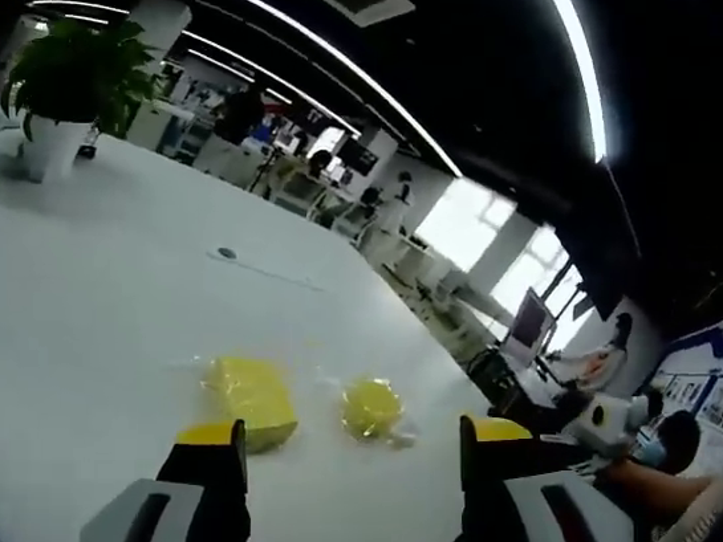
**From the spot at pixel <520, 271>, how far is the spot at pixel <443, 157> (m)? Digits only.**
2.65

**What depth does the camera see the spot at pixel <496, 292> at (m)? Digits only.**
4.63

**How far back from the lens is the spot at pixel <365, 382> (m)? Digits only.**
0.38

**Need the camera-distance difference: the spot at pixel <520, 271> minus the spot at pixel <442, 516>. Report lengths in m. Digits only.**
4.22

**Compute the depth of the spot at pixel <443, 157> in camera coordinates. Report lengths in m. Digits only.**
5.14

